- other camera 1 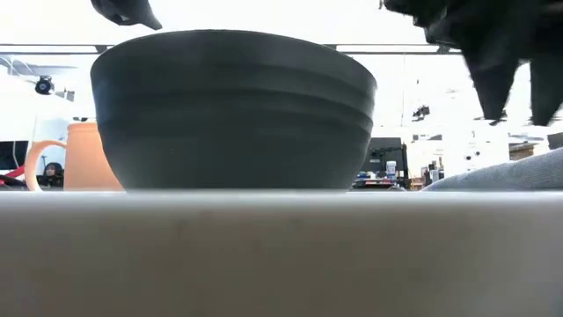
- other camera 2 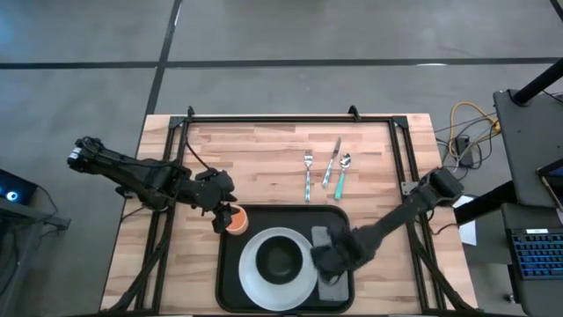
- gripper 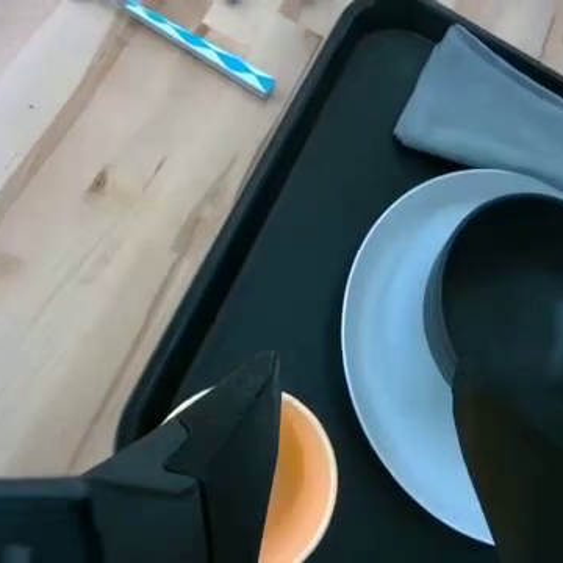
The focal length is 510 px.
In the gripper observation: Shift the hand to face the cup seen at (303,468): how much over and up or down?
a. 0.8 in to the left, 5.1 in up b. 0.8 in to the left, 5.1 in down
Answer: b. 0.8 in to the left, 5.1 in down
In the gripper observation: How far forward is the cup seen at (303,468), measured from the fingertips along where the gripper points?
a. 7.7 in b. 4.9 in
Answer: b. 4.9 in
